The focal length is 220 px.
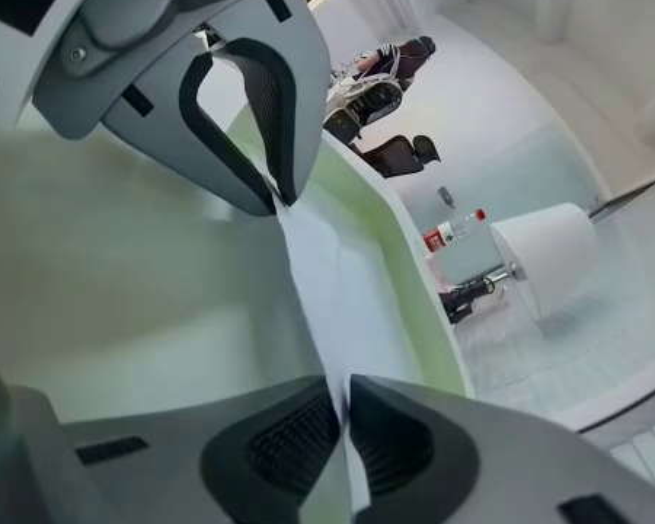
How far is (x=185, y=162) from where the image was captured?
84 mm

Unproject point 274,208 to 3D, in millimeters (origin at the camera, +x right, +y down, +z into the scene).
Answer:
(-31, -31, 124)

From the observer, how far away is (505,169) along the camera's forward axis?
50.22 inches

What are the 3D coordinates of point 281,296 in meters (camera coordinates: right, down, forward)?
(-0.030, 0.022, 0.140)

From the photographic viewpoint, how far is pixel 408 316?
22.7 cm

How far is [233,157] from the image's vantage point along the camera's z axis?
3.77 inches

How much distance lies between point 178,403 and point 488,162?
1961mm

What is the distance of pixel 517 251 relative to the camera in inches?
10.53

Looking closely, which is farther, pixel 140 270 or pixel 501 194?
pixel 501 194

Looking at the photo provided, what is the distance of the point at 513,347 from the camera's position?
33.2cm

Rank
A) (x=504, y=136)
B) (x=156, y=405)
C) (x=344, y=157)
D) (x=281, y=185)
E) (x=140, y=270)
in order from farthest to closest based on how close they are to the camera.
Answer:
(x=504, y=136) > (x=344, y=157) > (x=281, y=185) > (x=140, y=270) > (x=156, y=405)

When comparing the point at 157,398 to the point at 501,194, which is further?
the point at 501,194

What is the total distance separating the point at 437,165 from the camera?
1.56 meters

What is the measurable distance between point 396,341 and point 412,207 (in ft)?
5.50

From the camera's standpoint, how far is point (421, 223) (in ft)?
5.40

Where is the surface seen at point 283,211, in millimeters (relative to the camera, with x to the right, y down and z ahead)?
(-26, -30, 130)

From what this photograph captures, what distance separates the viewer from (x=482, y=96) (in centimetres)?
132.2

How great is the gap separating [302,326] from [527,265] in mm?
330

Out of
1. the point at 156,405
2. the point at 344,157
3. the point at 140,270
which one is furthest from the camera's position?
the point at 344,157

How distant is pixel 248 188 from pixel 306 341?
0.319 ft

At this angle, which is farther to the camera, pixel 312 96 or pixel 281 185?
pixel 281 185

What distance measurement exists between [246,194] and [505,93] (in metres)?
2.25
